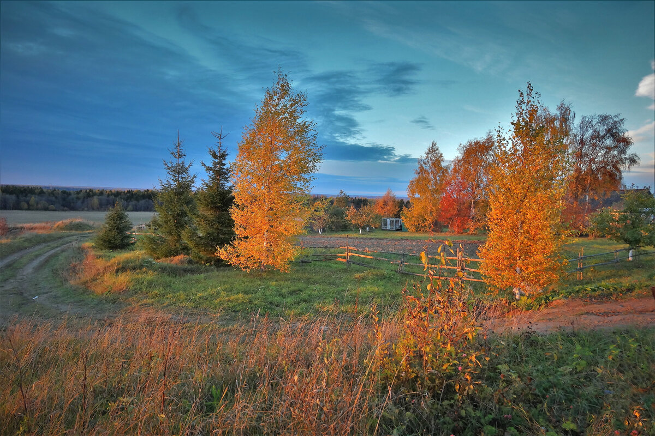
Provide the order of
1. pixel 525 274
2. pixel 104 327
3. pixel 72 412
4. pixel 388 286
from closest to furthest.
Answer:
pixel 72 412, pixel 104 327, pixel 525 274, pixel 388 286

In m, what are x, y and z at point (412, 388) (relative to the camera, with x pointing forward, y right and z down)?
(3.38, 0.97, 1.94)

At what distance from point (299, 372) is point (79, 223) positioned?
50480mm

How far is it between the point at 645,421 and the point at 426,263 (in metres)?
2.58

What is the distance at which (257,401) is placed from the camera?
3.12 metres

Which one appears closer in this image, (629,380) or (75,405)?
(75,405)

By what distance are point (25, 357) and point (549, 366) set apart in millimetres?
7160

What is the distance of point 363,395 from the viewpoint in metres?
3.25

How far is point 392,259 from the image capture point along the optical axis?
20.3 metres

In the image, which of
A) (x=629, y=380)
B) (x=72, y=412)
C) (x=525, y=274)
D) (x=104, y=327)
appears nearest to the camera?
(x=72, y=412)

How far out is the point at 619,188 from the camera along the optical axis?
92.7 feet

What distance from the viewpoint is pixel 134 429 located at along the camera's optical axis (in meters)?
2.77

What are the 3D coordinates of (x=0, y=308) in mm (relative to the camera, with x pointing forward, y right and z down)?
(9836, -10782, 2976)

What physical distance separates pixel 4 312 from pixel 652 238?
26018 mm

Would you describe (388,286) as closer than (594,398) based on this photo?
No

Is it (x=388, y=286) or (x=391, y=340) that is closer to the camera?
(x=391, y=340)

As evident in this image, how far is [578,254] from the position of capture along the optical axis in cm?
1995

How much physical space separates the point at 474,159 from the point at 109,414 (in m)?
36.3

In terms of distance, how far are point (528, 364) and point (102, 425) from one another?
521 cm

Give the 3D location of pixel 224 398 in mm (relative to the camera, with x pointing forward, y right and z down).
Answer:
(3439, -1185, 2085)

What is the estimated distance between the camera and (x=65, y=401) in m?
3.09

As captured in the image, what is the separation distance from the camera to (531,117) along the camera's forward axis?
9.87 meters

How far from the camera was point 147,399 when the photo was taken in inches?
117
